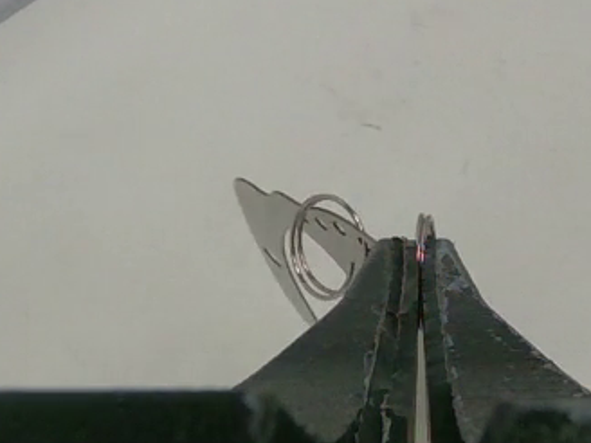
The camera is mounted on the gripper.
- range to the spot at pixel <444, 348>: 9 cm.
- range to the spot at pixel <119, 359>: 44 cm.
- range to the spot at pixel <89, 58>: 58 cm.
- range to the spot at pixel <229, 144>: 51 cm.
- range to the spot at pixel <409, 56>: 54 cm.
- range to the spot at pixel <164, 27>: 59 cm.
